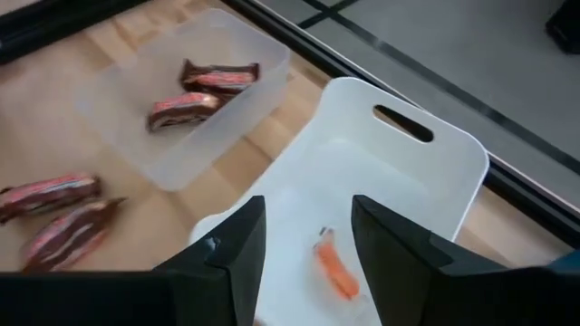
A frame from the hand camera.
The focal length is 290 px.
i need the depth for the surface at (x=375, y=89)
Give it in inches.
9.9 inches.

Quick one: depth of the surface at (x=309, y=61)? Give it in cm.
38.5 centimetres.

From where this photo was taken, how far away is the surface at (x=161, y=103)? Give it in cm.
31.3 centimetres.

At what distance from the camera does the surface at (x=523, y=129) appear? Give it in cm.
141.3 centimetres.

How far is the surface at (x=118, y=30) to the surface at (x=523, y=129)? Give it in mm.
1697 millimetres.

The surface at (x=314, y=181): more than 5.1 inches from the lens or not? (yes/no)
Yes.

